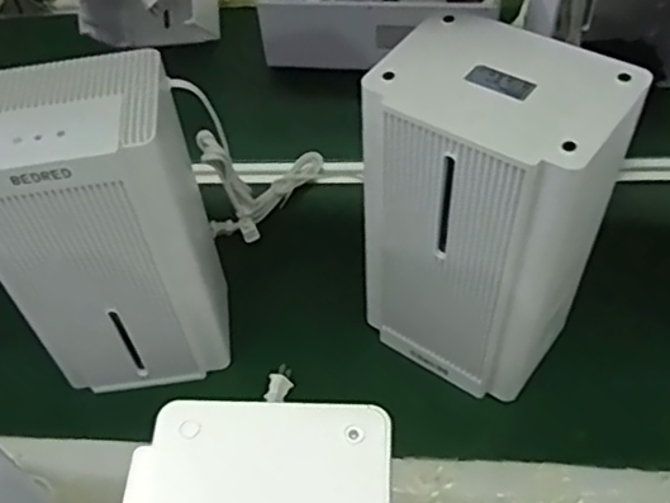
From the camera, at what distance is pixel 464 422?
2.647 feet

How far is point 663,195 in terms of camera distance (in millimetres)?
969

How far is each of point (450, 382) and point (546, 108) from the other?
0.36m

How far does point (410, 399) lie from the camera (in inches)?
32.77

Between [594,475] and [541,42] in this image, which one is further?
[594,475]

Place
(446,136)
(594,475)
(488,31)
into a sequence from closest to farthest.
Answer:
(446,136) → (488,31) → (594,475)

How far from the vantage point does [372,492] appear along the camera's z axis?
1.257 ft

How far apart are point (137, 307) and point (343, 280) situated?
10.74 inches

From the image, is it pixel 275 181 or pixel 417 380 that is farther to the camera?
pixel 275 181

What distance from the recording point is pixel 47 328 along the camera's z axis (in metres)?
0.73

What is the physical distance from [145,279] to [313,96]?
61.8 cm

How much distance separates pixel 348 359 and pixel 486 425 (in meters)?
0.18

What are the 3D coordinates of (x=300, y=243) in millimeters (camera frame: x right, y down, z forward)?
(-46, -8, 933)

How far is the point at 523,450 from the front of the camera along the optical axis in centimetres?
77.4

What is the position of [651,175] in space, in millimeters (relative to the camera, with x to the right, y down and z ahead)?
(410, -96, 985)

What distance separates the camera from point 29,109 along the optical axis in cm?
61.1

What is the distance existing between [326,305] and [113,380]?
268 millimetres

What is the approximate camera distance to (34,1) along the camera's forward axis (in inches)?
52.85

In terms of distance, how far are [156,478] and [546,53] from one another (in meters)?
0.46

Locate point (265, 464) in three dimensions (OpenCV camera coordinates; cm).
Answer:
(-3.9, 11.8, 39.4)

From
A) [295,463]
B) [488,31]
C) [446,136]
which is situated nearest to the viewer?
[295,463]

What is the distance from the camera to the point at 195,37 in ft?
4.19
